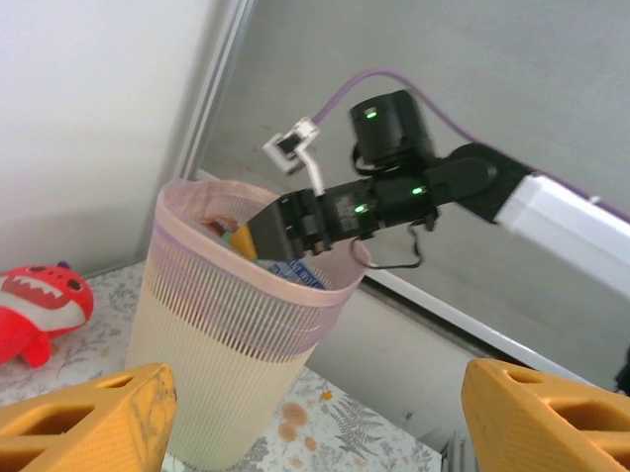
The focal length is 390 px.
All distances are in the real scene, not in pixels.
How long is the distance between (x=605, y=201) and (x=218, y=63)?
2.425ft

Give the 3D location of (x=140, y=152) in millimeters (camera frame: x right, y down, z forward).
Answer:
(-343, -163, 758)

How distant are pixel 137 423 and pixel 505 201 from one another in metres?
0.339

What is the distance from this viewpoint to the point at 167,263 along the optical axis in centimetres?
40.0

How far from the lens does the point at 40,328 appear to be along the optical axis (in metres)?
0.505

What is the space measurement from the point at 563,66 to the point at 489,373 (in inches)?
28.23

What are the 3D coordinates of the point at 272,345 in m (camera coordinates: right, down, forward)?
(-0.044, 0.114, 0.404)

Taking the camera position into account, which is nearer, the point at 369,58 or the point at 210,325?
the point at 210,325

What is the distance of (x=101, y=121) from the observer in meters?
0.644

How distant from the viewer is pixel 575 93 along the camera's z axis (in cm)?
62.4

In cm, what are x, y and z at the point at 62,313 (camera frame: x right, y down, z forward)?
(-34.6, 10.6, 52.7)

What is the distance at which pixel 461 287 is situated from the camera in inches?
29.14

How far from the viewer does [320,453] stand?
22.93 inches

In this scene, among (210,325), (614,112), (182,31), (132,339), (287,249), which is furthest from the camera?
(182,31)

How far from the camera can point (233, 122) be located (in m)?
0.836

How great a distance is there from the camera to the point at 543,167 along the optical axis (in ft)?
2.161

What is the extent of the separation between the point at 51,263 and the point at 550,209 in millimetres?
772

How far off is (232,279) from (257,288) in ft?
0.080

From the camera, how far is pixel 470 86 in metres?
0.674

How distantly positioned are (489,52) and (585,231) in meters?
0.455

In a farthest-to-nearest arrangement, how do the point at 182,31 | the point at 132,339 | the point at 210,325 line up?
1. the point at 182,31
2. the point at 132,339
3. the point at 210,325

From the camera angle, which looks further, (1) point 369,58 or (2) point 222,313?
(1) point 369,58

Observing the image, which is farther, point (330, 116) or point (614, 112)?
point (330, 116)
